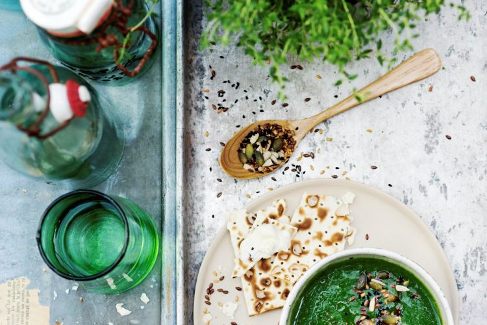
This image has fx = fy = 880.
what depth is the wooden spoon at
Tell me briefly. Depth: 78.2 cm.
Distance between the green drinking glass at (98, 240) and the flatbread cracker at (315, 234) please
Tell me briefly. About 19.1 cm, straight-line.
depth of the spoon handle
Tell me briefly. About 78.1 cm.
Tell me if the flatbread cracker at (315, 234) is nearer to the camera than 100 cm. Yep.
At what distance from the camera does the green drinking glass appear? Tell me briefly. About 78.1 cm.
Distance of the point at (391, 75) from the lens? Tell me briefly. Roughly 78.1 cm from the viewpoint.
